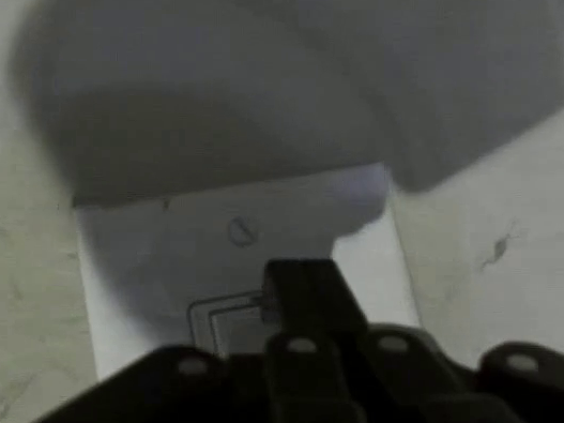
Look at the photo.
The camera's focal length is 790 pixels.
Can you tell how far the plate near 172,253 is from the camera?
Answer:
~7.5 inches
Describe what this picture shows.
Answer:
Dark gripper fingers reach toward a white switch plate with a screw in it, on a pale, marked surface partly covered by a large shadow.
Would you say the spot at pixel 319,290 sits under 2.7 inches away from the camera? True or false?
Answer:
false
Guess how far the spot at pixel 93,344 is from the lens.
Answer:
~7.1 inches
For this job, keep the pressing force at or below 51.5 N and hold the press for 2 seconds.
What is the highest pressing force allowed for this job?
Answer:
51.5 N
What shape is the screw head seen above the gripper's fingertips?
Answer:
The screw head is round.
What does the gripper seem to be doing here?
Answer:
It seems to be reaching in to press a light switch.
